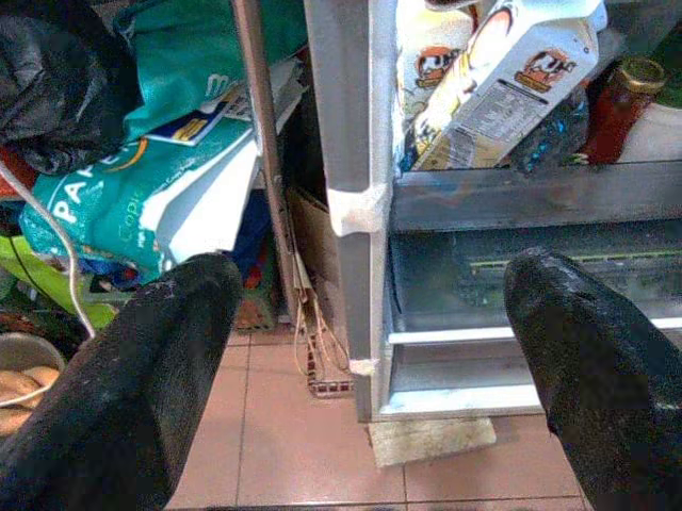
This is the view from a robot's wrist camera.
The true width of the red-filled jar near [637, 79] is 3.8 centimeters.
